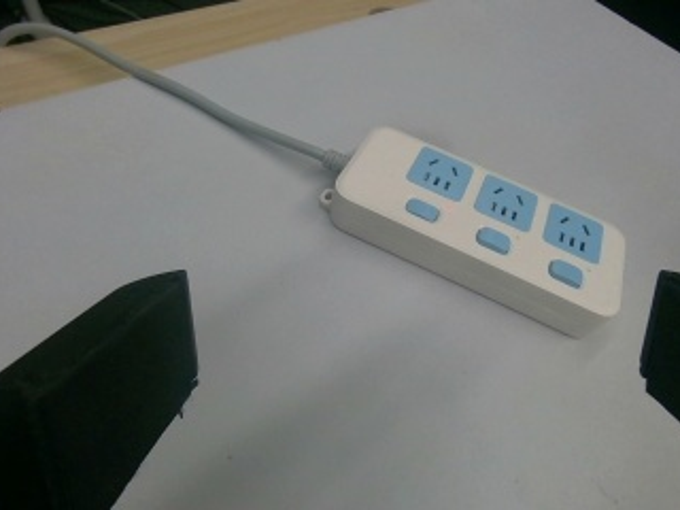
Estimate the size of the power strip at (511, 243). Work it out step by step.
Actual size ≈ 16.3 cm
Edges: (346, 167), (618, 293)
Size in pixels = sqrt((618 - 346)^2 + (293 - 167)^2) = 300 px
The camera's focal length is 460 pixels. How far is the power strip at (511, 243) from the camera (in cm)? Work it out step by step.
Depth = focal length * actual size / size in pixels = 460 * 16.3 / 300 = 25.0 cm
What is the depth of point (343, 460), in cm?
20.0
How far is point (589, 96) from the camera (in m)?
0.412
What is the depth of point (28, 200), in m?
0.244
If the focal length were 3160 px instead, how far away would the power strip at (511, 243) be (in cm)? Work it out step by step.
Depth = focal length * actual size / size in pixels = 3160 * 16.3 / 300 = 171.7 cm
